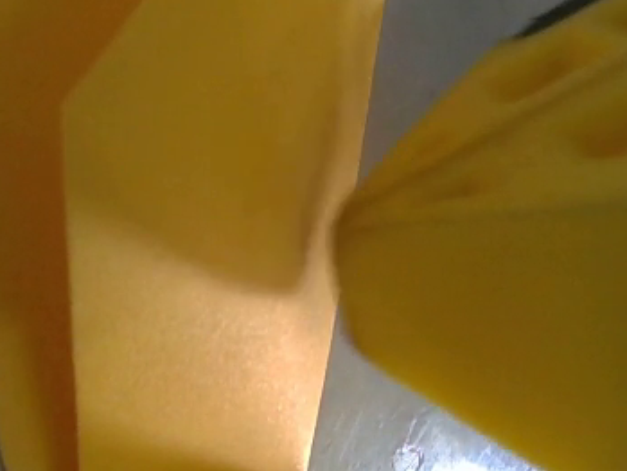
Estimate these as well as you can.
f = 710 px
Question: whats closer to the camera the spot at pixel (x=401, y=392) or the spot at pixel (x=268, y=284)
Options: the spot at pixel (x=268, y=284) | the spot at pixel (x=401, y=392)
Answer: the spot at pixel (x=268, y=284)

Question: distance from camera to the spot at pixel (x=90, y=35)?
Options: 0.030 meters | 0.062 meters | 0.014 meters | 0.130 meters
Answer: 0.062 meters

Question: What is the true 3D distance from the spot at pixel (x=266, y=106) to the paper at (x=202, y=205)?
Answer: 0.012 meters

